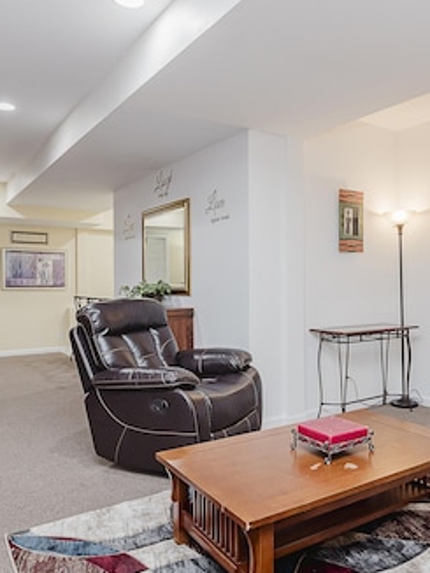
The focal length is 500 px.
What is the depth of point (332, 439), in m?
2.121
